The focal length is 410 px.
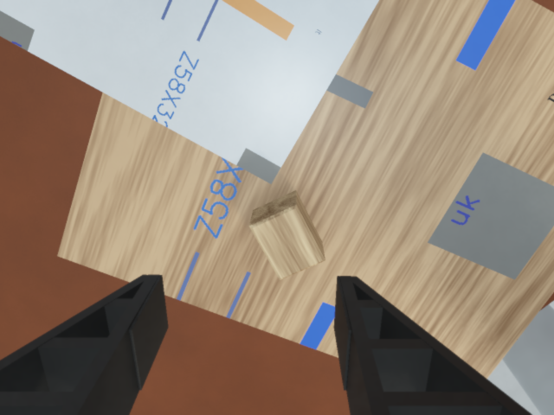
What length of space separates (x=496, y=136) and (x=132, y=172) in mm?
222

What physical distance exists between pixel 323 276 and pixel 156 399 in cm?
16.5

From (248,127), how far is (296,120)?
29mm

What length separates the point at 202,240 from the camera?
0.270 meters

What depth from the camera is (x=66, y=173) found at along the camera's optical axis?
257 millimetres

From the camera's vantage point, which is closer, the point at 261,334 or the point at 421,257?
the point at 421,257

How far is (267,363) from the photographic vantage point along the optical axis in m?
0.304

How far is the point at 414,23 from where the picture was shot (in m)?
0.220

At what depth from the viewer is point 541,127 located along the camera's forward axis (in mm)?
237

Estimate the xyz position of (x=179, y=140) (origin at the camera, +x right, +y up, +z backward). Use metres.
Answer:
(-0.058, 0.040, -0.247)

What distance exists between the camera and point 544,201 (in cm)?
25.3

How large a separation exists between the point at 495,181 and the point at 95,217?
0.254 metres

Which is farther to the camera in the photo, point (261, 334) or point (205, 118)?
point (261, 334)

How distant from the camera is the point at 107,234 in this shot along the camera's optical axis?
27.0 cm

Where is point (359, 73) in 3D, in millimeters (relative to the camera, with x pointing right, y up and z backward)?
(47, 77, -230)

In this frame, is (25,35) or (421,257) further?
(421,257)

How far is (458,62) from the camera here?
22.6 centimetres

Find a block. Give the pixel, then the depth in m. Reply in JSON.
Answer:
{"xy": [286, 235], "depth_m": 0.235}
